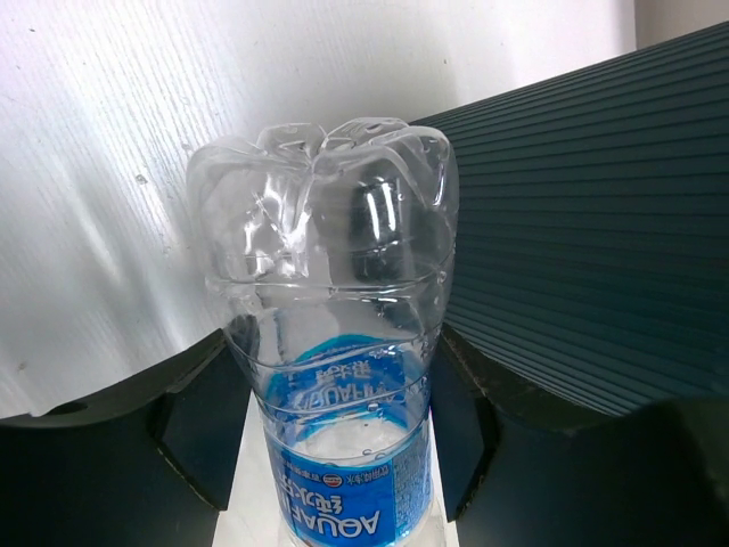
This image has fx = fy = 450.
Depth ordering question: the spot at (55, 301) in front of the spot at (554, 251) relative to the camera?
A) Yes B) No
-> B) No
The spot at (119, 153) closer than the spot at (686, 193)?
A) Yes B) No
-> B) No
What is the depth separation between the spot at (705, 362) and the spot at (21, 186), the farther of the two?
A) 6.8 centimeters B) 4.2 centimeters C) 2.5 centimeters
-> A) 6.8 centimeters
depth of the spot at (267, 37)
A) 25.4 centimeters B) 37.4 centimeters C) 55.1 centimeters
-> A) 25.4 centimeters
